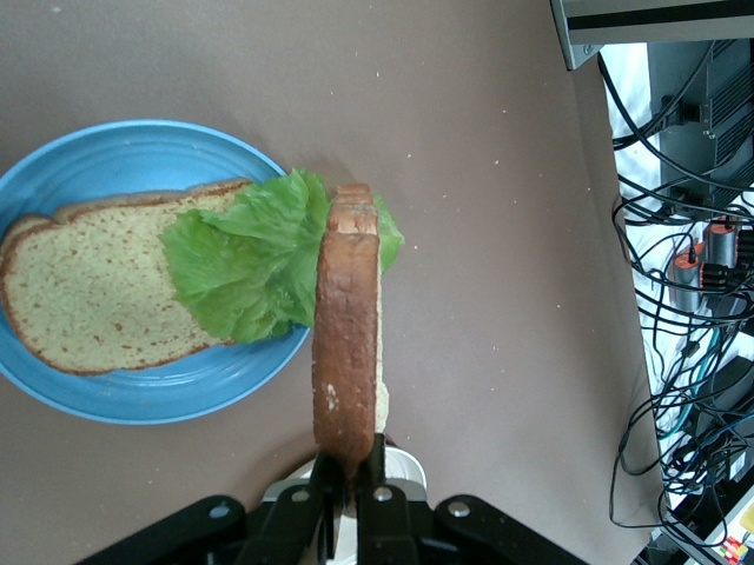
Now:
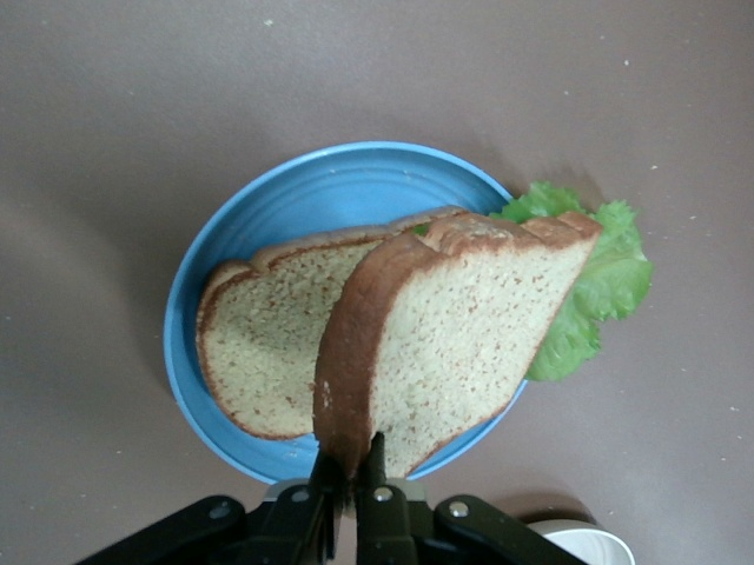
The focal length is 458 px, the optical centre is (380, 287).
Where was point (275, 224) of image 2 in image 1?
[72, 182]
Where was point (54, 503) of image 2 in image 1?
out of view
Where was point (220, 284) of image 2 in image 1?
[20, 232]
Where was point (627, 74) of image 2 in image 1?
[379, 82]
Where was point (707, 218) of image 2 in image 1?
[455, 197]
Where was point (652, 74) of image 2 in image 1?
[398, 84]
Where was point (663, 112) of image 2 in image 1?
[411, 113]
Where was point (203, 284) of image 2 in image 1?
[3, 233]
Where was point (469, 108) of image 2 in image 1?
[250, 98]
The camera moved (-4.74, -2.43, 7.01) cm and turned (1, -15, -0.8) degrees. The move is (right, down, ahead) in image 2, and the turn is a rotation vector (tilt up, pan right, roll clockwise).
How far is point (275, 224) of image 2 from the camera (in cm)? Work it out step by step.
Same point in image 1: (72, 182)
Lens distortion: small
Corrected for the turn = (72, 182) rotated by (-1, 15, 0.8) degrees = (225, 200)
Disparity in x = 225 - 275 = -50 px
Pixels from centre = 225 - 380 = -155 px
Depth = (focal length × move right - pixels from centre × move ahead) / disparity = (458 × (-4.74) - (-155) × 7.01) / (-50) = (-2170.92 - (-1086.55)) / (-50) = -1084.37 / (-50) = 21.7 cm
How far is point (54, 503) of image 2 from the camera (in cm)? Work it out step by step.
Same point in image 1: out of view, so can't triangulate
Depth ≈ 25.2 cm
